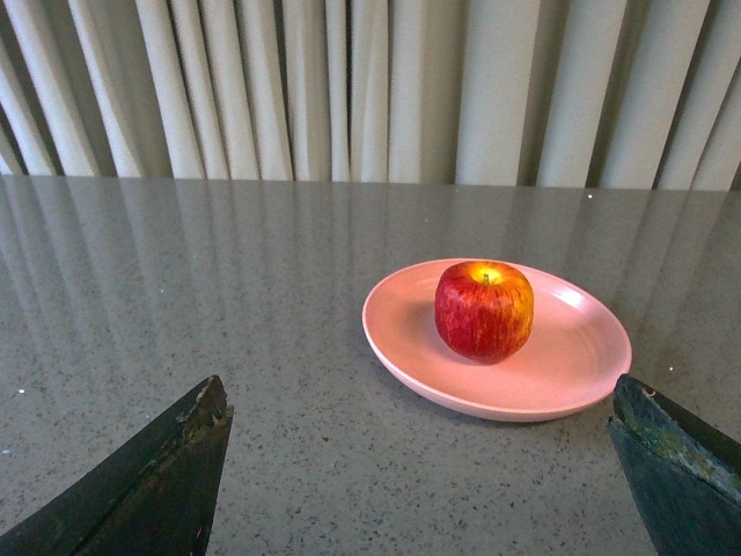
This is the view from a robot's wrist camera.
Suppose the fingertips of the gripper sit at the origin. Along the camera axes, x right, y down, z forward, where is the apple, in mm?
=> (66, -11, 200)
